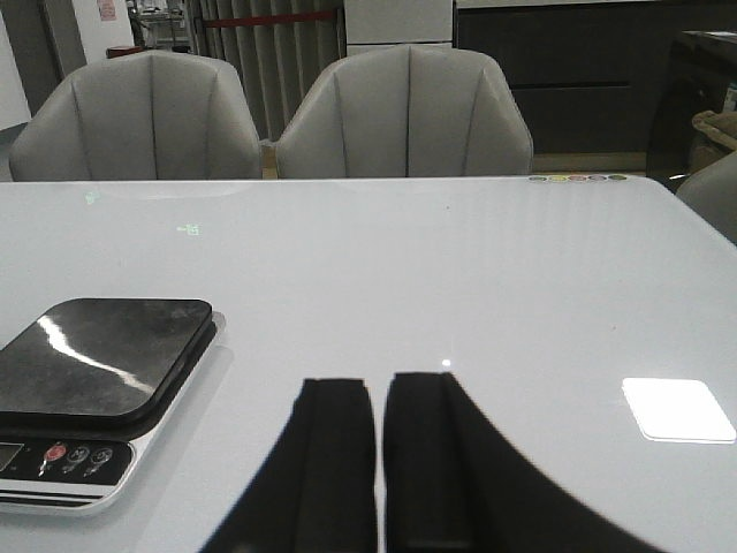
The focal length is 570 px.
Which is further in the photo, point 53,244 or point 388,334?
point 53,244

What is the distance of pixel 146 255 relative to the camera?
0.65 m

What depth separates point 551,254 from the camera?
23.66 inches

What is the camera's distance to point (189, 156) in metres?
1.16

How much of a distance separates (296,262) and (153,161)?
0.72 metres

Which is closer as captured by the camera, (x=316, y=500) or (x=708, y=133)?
(x=316, y=500)

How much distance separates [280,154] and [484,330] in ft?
2.29

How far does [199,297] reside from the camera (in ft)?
1.80

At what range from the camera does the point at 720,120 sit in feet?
4.75

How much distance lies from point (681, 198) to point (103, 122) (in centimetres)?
104.3

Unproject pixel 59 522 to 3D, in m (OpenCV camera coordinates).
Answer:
(-0.169, 0.144, 0.317)

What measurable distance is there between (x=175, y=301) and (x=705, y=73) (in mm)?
1793

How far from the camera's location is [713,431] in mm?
360

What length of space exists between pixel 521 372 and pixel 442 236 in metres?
0.26

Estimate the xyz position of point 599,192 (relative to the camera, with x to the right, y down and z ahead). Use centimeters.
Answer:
(31.1, -9.3, 75.7)

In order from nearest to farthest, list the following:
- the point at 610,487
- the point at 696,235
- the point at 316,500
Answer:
1. the point at 316,500
2. the point at 610,487
3. the point at 696,235

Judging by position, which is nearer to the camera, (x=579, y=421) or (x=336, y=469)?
(x=336, y=469)

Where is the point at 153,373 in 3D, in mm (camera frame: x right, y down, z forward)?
(-139, 73, 376)

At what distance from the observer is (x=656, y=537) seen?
0.29 m

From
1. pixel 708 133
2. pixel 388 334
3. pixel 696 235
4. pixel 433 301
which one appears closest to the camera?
pixel 388 334

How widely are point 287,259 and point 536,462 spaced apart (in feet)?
1.17

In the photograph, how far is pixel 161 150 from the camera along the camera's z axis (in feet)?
3.89

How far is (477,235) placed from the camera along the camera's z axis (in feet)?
2.14
